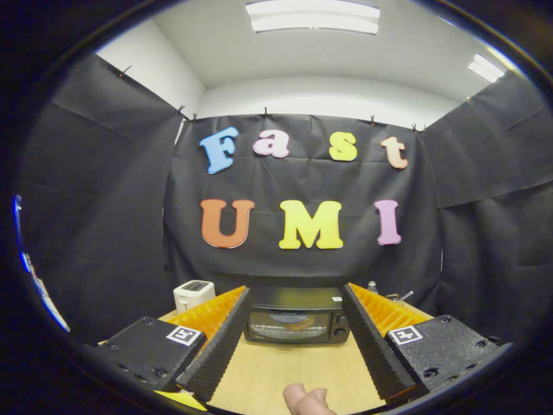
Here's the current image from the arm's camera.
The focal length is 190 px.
whats closer to the camera the surface at <261, 74> or the surface at <383, 215> -> The surface at <383, 215>.
The surface at <339, 335> is how far from the camera in metres? -> 0.443 m.
Which is closest to the camera between the surface at <187, 262> and the surface at <169, 327>? -> The surface at <169, 327>.
